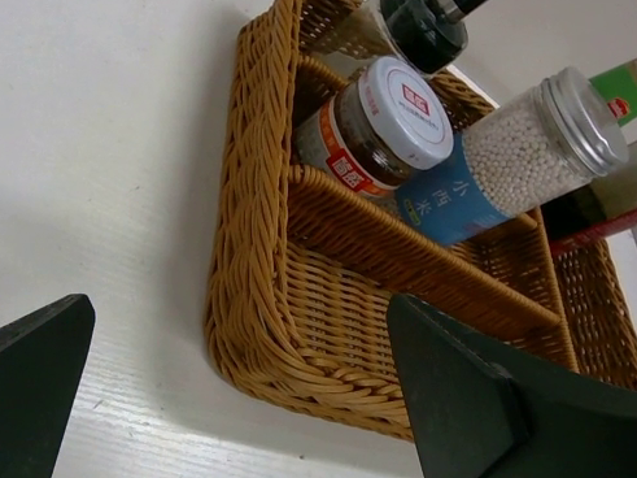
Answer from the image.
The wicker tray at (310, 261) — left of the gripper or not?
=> nope
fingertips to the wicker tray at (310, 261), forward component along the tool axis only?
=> 10.8 centimeters
